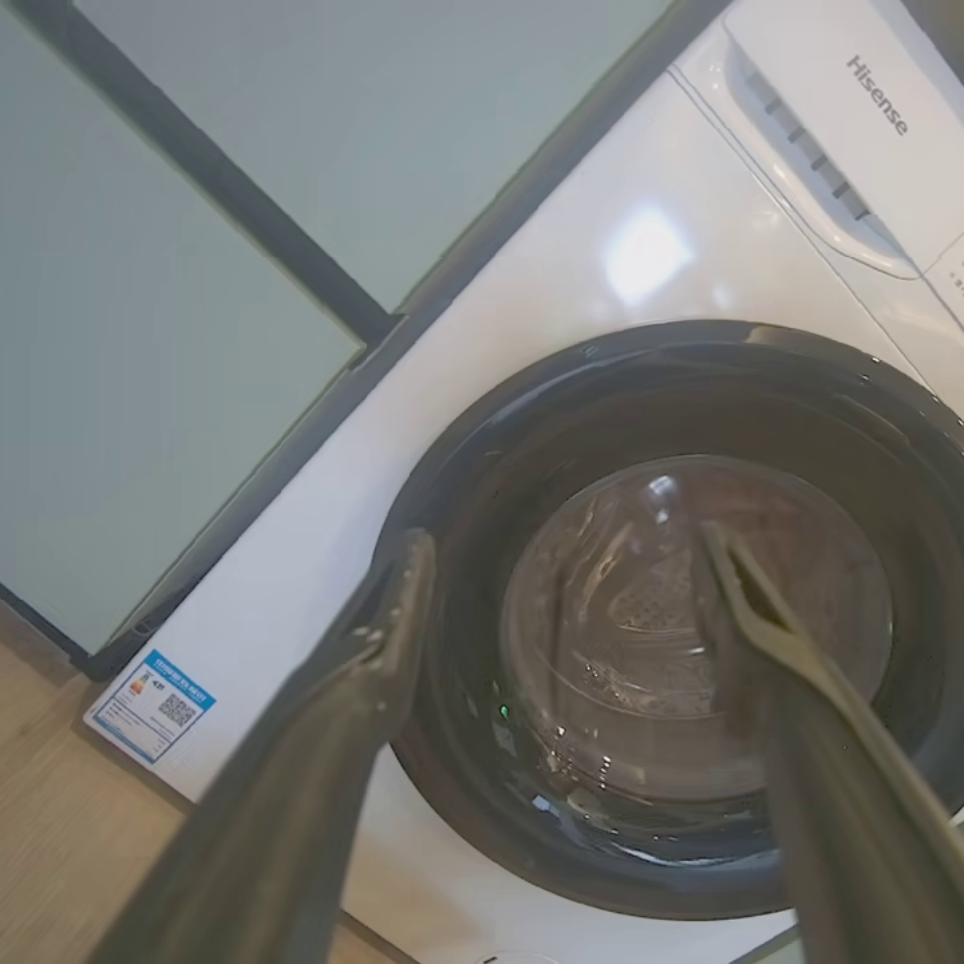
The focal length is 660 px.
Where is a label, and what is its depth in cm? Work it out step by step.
Position in the image: (155, 704)
Edges: (123, 682), (182, 735)
Size in the image = √((182 - 123)² + (735 - 682)²) = 79 px
Actual size ≈ 6.7 cm
Distance from the camera = focal length · actual size / size in the image = 660 · 6.7 / 79 = 56.0 cm
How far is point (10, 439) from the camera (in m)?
0.490
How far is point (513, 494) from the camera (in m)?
0.451
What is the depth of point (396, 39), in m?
0.389
